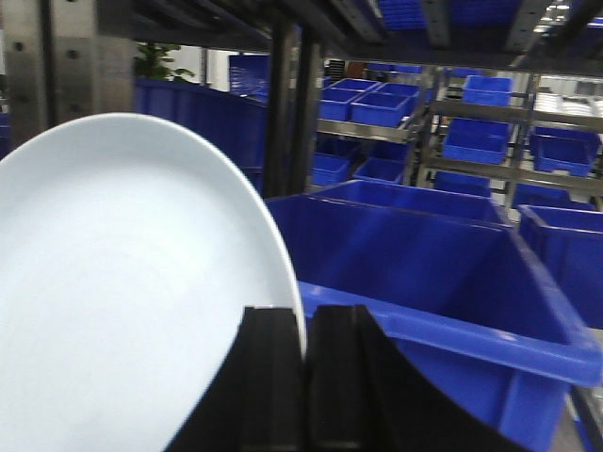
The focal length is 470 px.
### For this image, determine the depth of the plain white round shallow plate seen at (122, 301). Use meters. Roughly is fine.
0.16 m or so.

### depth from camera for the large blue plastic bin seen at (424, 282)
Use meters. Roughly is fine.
Roughly 0.71 m.

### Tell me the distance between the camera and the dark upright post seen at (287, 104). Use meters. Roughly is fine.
Estimated at 0.94 m.

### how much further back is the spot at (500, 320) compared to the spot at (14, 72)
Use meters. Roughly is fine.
I'd say 0.12 m.

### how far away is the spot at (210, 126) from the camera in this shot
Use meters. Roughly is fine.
0.88 m or so.

